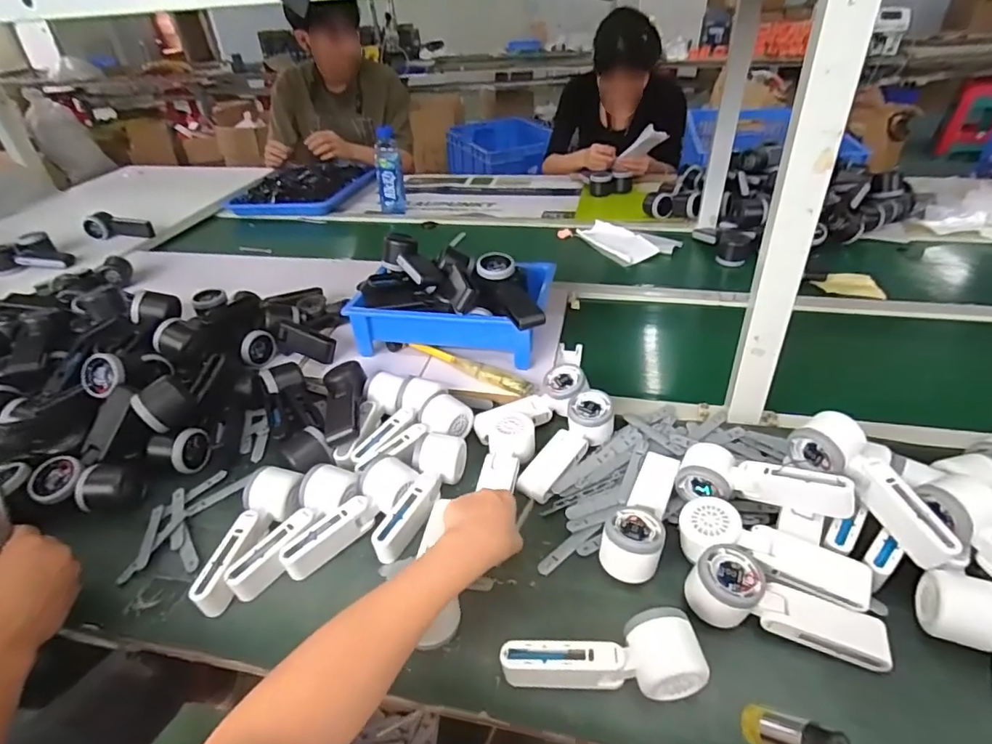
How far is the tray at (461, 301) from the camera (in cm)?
86.8
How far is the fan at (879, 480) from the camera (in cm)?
53.3
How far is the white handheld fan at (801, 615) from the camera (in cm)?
49.0
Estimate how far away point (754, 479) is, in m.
0.545
